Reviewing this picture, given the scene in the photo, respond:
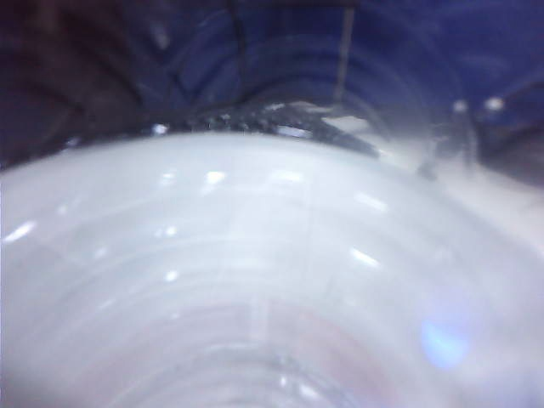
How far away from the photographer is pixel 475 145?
16.58 inches

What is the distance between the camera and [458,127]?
1.556ft
